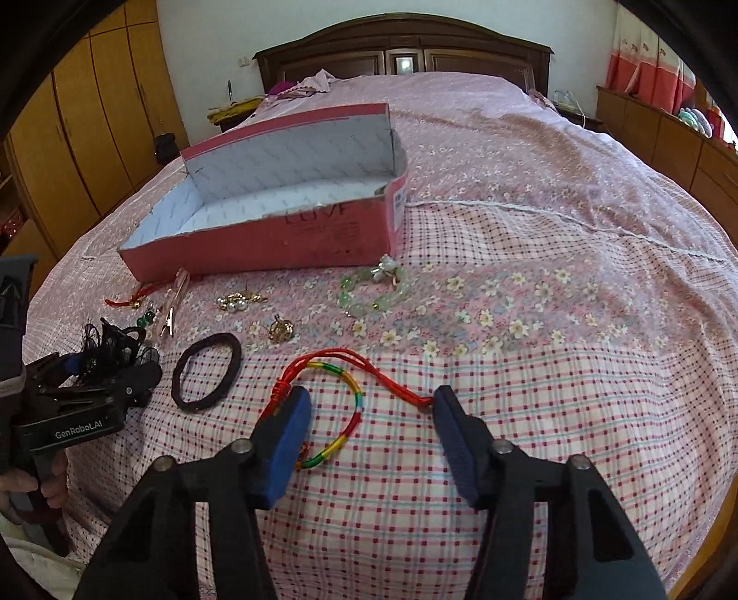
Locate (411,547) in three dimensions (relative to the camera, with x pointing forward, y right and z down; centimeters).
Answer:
(7.9, 1.5, 8.4)

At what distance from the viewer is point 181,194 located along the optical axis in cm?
28.1

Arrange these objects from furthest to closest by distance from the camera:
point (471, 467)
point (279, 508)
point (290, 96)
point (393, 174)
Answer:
point (290, 96) → point (393, 174) → point (279, 508) → point (471, 467)

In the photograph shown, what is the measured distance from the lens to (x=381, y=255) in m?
0.186

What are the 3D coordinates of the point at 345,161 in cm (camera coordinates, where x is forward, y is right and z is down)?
(28.0, -2.7, -17.6)

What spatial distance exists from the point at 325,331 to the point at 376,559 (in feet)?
0.385

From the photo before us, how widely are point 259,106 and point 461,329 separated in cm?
179.9

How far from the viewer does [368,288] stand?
0.574ft

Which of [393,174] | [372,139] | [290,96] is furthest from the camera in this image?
[290,96]

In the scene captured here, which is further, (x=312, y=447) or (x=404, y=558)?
(x=312, y=447)

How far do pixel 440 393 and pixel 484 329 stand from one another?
4.7 centimetres

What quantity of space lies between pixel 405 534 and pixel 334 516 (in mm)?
29

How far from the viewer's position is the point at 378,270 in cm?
17.8

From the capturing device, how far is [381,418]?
111mm

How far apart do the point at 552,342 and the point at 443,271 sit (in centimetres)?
8.2

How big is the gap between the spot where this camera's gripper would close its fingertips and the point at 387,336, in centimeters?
3.3

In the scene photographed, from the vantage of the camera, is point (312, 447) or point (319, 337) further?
point (319, 337)

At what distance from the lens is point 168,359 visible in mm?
158

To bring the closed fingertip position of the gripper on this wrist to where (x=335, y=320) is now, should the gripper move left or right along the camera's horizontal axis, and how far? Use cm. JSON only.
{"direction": "left", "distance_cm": 2.0}

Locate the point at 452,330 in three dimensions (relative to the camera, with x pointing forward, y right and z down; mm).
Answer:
(136, 41, 5)

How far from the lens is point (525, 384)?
0.356 ft

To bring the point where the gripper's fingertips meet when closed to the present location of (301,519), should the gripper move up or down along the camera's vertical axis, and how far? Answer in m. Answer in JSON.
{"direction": "down", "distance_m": 0.045}

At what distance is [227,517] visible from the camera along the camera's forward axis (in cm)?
4.8

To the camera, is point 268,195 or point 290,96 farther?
point 290,96

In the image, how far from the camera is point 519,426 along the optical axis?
0.320 ft

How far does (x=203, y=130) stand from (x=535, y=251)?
2754mm

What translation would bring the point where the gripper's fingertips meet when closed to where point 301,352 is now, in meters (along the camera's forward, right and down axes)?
(0.019, -0.037, -0.019)
